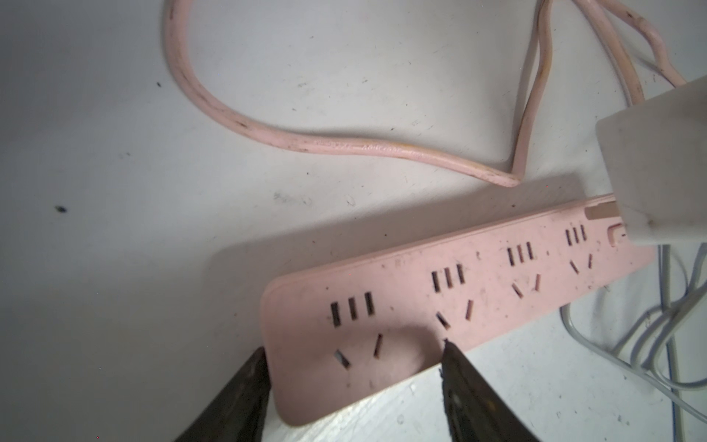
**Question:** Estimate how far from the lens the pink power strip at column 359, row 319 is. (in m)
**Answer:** Roughly 0.087 m from the viewpoint.

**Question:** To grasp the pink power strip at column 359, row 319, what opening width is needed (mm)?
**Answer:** 45 mm, roughly.

